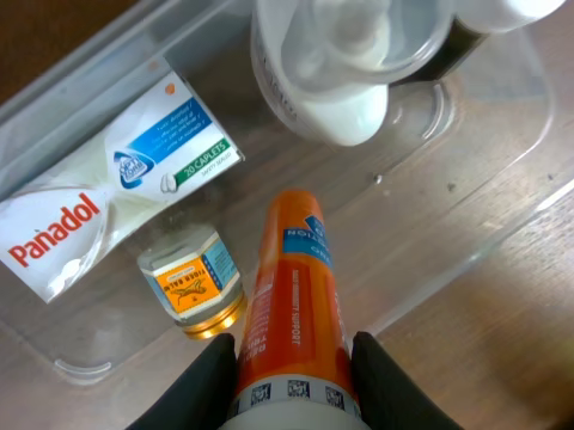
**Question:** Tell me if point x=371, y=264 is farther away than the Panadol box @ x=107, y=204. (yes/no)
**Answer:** yes

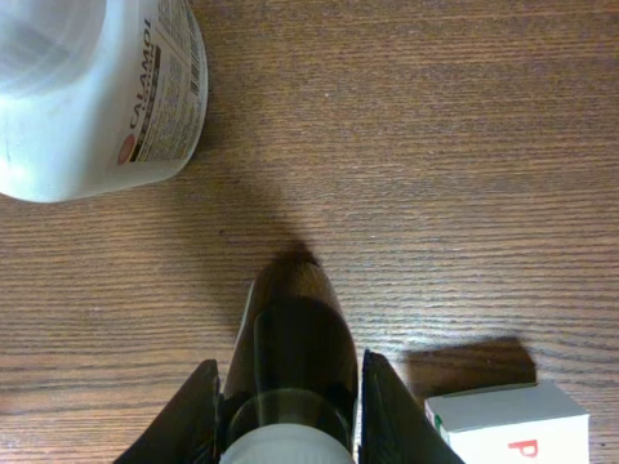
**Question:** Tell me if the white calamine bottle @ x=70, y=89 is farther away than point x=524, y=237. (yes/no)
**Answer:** no

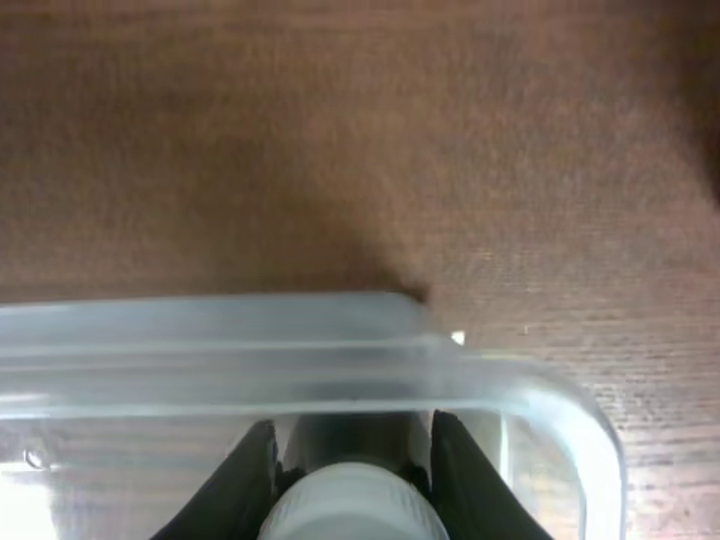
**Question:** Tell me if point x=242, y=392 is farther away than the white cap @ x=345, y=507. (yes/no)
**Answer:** yes

